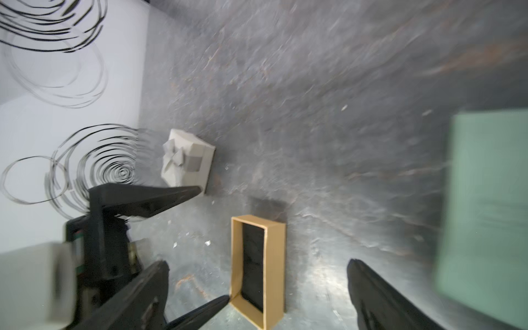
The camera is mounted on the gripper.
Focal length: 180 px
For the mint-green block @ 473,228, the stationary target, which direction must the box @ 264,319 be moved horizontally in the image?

right

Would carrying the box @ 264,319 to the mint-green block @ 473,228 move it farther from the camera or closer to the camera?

closer

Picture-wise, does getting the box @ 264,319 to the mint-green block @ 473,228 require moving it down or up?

up

